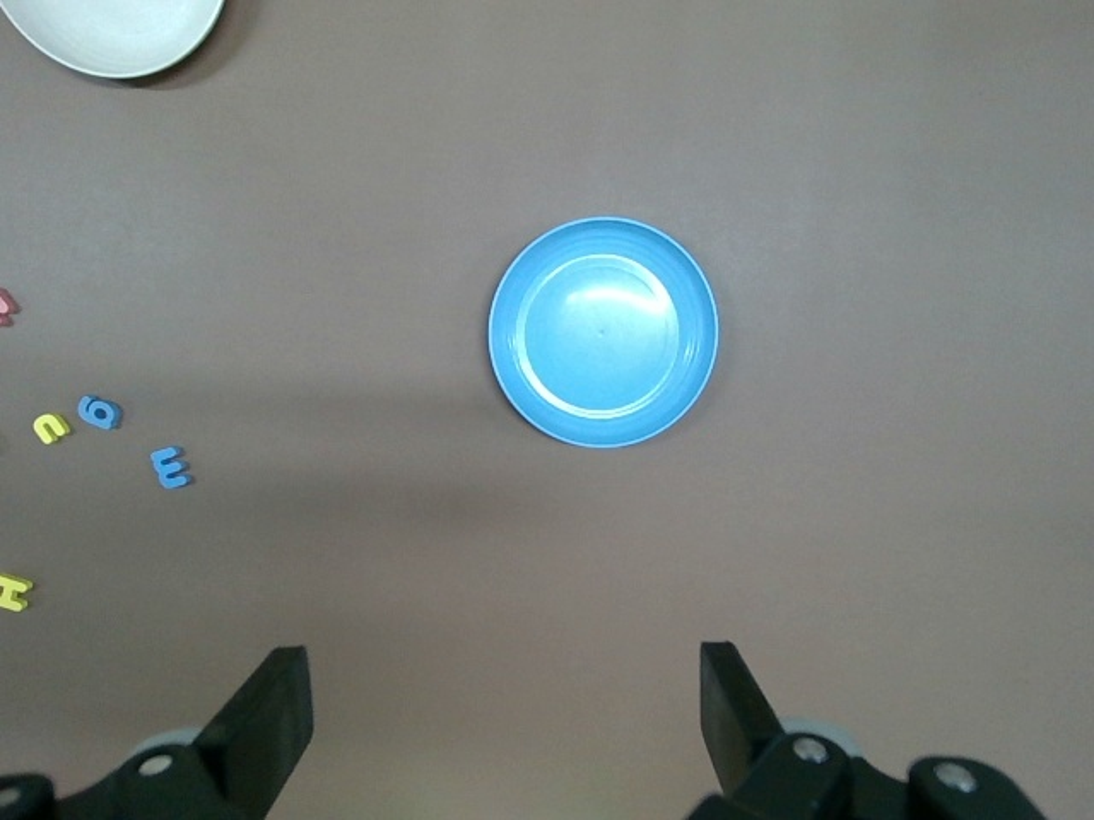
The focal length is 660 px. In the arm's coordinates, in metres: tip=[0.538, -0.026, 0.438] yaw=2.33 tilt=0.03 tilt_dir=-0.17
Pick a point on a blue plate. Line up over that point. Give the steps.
Blue plate: pixel (602, 315)
Going straight down, the gripper lands at: (547, 414)
Offset right in the image ~ 0.050 m
Offset up in the image ~ 0.086 m
Image right, in the arm's axes = (cos(yaw), sin(yaw)) = (cos(2.33), sin(2.33)) = (-0.688, 0.725)
Image up, in the arm's axes = (-sin(yaw), cos(yaw)) = (-0.725, -0.688)
Move = offset right * image right + offset up * image up = 0.050 * (-0.688, 0.725) + 0.086 * (-0.725, -0.688) = (-0.097, -0.023) m
Goal = tip + move = (0.538, -0.026) + (-0.097, -0.023) = (0.441, -0.049) m
Length of the move = sqrt((-0.097)**2 + (-0.023)**2) = 0.100 m
Lined up to begin with (within 0.02 m)? 0.100 >= 0.02, so no
